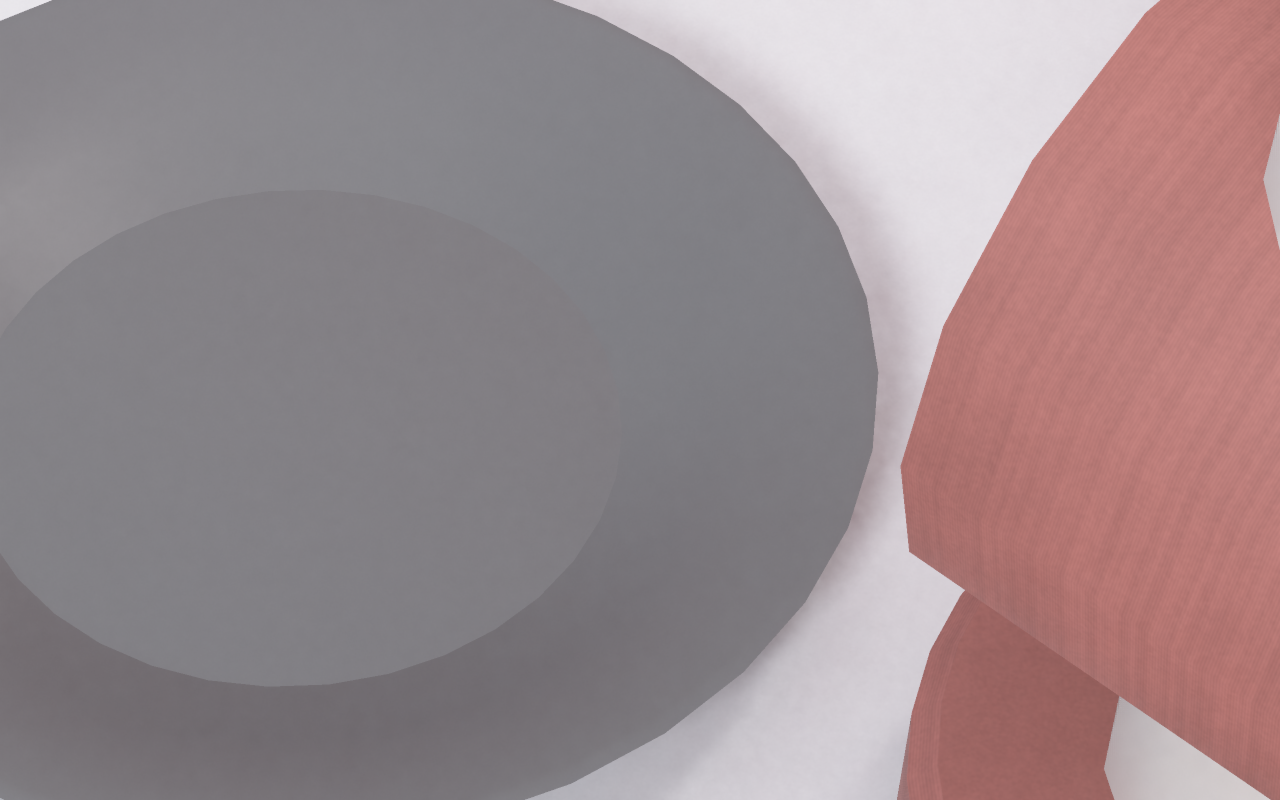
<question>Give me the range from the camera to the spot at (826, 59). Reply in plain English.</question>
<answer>About 617 millimetres from the camera.</answer>
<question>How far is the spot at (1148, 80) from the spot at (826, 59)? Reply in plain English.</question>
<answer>Around 224 millimetres.</answer>
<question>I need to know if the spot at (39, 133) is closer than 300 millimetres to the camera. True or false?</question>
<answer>false</answer>
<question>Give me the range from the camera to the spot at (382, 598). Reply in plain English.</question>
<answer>Approximately 526 millimetres.</answer>
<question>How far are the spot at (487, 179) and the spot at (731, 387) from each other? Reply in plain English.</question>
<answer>About 65 millimetres apart.</answer>
